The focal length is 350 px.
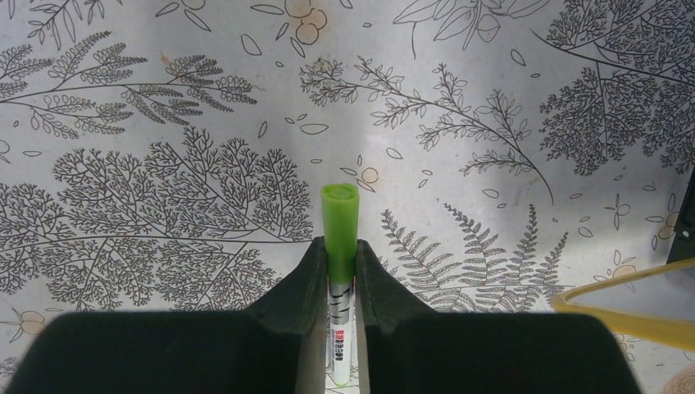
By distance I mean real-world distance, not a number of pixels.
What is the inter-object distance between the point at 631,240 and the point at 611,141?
61 mm

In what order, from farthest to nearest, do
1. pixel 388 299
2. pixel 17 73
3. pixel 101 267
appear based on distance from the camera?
pixel 101 267, pixel 17 73, pixel 388 299

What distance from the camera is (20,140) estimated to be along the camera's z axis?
13.6 cm

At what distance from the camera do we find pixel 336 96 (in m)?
0.141

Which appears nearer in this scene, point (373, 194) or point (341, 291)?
point (341, 291)

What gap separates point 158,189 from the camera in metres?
0.149

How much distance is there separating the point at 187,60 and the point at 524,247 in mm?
176

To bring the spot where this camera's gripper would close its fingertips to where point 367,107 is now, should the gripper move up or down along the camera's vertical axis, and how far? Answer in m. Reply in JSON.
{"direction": "up", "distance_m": 0.057}

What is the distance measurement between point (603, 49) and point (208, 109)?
0.530 feet

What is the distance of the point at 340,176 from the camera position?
155 millimetres

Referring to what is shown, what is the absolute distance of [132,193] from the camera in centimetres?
14.9

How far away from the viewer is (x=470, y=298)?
0.190 metres

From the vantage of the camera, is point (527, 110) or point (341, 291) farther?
point (527, 110)

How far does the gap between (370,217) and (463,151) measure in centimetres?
5.1

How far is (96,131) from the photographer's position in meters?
0.138

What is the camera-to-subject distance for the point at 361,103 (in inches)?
5.62

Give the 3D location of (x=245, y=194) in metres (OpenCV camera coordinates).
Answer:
(-0.045, -0.003, 0.154)

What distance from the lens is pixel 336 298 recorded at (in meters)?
0.132

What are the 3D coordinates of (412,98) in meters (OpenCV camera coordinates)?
(0.026, -0.042, 0.144)

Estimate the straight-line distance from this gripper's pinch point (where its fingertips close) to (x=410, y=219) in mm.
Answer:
37

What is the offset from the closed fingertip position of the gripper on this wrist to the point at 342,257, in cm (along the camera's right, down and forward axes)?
(0.0, 0.0, -3.0)

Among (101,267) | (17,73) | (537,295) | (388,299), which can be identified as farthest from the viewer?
(537,295)

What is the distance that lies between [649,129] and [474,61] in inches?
3.62

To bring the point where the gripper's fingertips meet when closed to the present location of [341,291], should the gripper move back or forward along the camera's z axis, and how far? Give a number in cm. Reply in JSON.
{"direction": "back", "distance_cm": 1.9}

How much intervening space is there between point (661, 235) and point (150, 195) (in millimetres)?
254

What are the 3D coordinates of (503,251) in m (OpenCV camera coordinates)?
(0.079, 0.026, 0.179)
